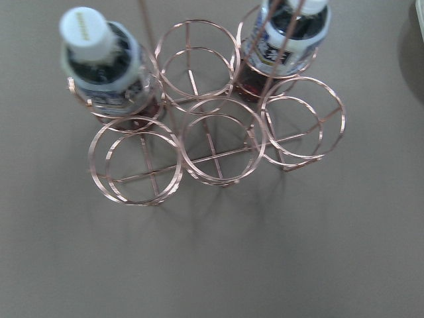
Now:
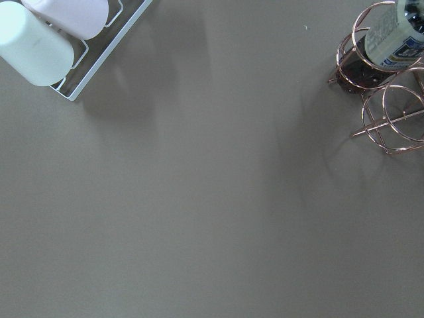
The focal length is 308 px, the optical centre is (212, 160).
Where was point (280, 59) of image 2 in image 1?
[57, 85]
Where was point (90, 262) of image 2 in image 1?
out of view
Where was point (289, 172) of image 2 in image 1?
[42, 216]
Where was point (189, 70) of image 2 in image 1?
out of view
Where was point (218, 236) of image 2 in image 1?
out of view
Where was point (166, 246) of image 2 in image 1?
out of view
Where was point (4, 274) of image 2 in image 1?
out of view
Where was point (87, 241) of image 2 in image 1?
out of view
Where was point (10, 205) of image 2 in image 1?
out of view
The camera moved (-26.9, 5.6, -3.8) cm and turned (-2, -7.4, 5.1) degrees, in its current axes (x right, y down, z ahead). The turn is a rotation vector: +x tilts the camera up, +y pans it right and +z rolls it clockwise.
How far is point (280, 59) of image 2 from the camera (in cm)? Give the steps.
Match in image 1: (57, 85)
Lens distortion: small
Without the rotation = (57, 85) rotated by (2, 7.4, -5.1) degrees = (97, 90)
Shift in x = 97 − 280 = -183 px
Pixels from centre = 97 − 212 = -115 px
Depth = (focal length × move right − pixels from centre × move ahead) / shift = (308 × (-26.9) − (-115) × (-3.8)) / (-183) = (-8285.2 − 437) / (-183) = -8722.2 / (-183) = 47.7 cm
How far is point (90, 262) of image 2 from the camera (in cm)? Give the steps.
Match in image 1: out of view, so can't triangulate
Estimated depth ≈ 45.6 cm
